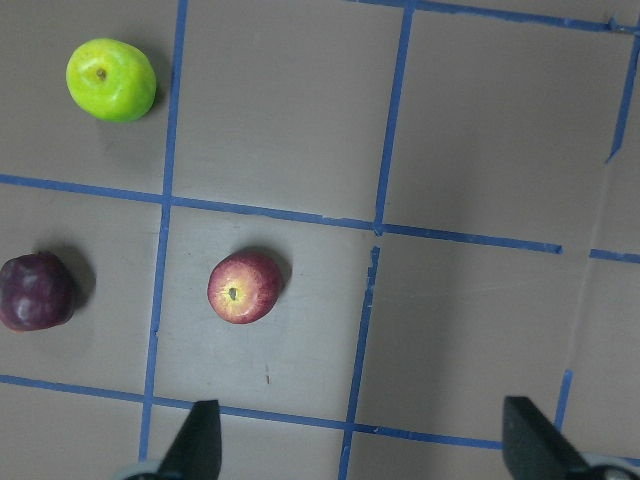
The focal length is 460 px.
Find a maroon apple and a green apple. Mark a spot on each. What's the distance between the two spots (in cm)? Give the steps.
Maroon apple: at (35, 292), depth ≈ 47.5 cm
Green apple: at (111, 78), depth ≈ 44.2 cm
Difference across the image ≈ 22.8 cm
Depth difference = 47.5 − 44.2 = 3.3 cm
Straight-line distance = √(difference across the image² + depth difference²) = √(22.8² + 3.3²) = 23.0 cm
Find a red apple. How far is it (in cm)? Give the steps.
Position in the image: (244, 288)
Opposite edges: (217, 314), (272, 259)
Size in pixels = √((272 − 217)² + (314 − 259)²) = 78 px
Physical size ≈ 8.2 cm
Depth = focal length × physical size ÷ size in pixels = 460 × 8.2 ÷ 78 = 48.4 cm
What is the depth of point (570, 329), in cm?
52.4
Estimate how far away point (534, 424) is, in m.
0.125
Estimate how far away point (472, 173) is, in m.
0.505
